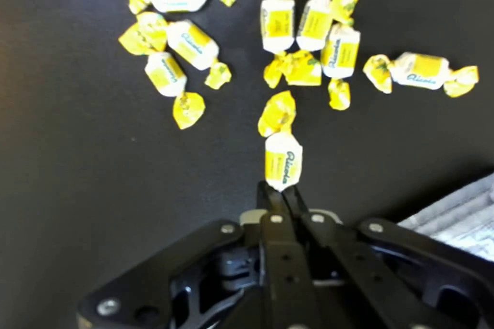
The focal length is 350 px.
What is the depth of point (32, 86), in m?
0.23
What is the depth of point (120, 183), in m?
0.25
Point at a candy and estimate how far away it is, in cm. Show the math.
Position in the image: (417, 70)
Edge pixels: (363, 71), (478, 77)
Span in pixels = sqrt((478 - 363)**2 + (77 - 71)**2) = 115 px
Actual span ~ 5.5 cm
Distance from the camera = focal length * actual span / span in pixels = 350 * 5.5 / 115 = 16.7 cm
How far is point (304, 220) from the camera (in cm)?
12.8
